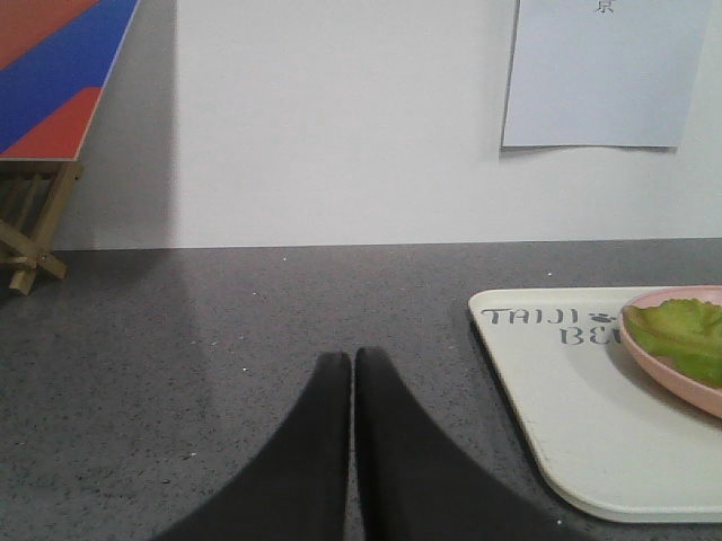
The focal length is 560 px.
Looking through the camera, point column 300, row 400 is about 9 cm away.
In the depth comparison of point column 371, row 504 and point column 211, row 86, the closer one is point column 371, row 504.
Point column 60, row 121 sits 45 cm from the camera.
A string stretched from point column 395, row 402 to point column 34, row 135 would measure 44 cm.
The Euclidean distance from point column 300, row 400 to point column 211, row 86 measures 61 cm.
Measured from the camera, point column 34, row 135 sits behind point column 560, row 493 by 16 cm.
